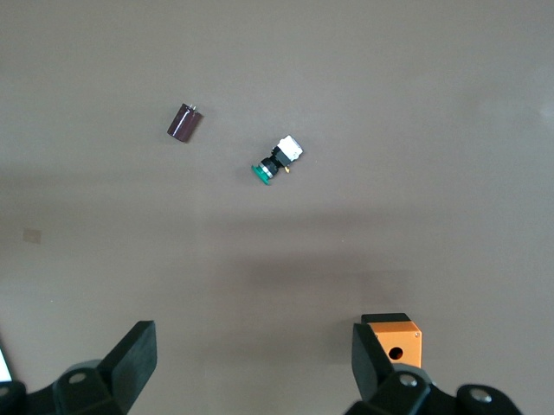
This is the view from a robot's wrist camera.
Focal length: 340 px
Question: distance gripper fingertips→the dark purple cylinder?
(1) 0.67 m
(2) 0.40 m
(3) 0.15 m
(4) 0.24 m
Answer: (2) 0.40 m

